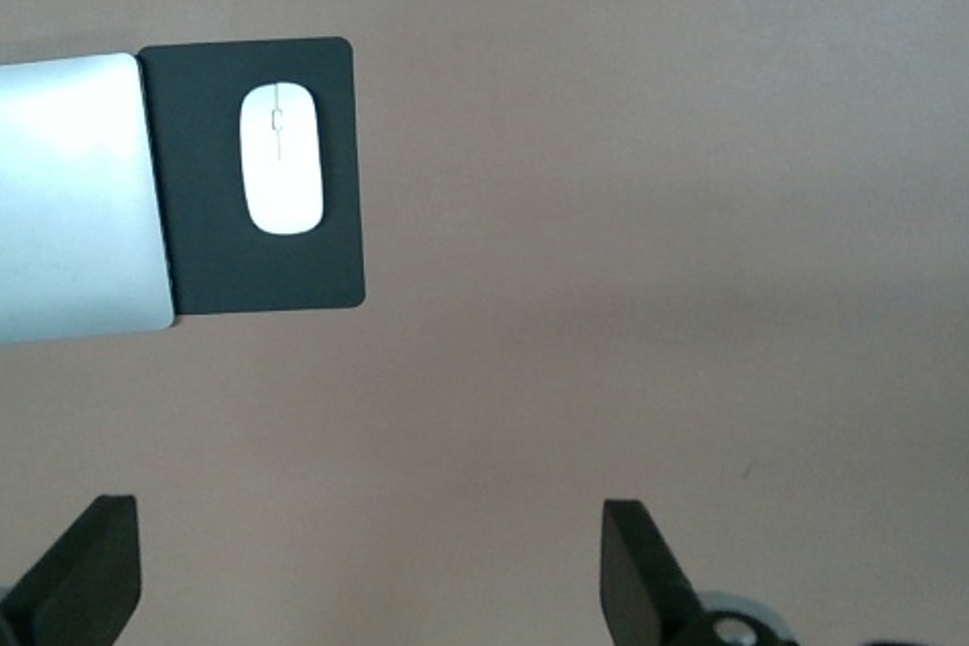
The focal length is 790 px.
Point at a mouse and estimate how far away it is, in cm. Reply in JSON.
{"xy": [279, 112], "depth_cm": 59.3}
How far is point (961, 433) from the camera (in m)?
0.648
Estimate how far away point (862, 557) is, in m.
0.664
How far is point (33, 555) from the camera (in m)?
0.653
